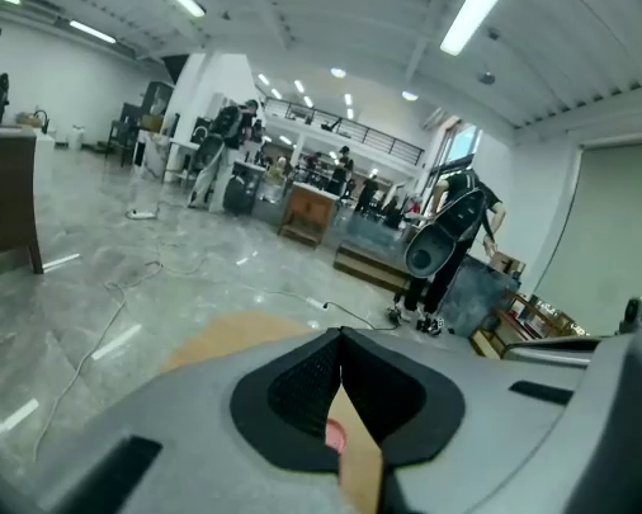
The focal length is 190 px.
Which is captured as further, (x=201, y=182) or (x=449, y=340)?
(x=201, y=182)

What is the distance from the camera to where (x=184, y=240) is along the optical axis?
1523 mm

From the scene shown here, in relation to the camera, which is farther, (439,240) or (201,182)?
(201,182)

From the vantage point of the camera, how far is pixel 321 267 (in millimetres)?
2152

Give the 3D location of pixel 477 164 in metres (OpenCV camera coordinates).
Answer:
(2.952, -1.685, 2.676)

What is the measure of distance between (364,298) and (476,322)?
1199 mm

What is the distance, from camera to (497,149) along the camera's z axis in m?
2.104

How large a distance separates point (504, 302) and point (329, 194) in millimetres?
2335

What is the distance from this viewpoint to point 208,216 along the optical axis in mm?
2190

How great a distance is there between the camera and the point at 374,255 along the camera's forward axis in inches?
100.11

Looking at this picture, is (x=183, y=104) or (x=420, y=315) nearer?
(x=420, y=315)

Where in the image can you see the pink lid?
(334, 434)

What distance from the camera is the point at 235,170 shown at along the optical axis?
2423mm

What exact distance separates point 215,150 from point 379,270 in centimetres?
256.7

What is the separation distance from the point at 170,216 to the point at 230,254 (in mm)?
918

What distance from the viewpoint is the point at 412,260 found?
1.418 metres

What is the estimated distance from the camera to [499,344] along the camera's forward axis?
4.480ft

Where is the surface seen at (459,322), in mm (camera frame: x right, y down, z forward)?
(1381, 705, 1635)
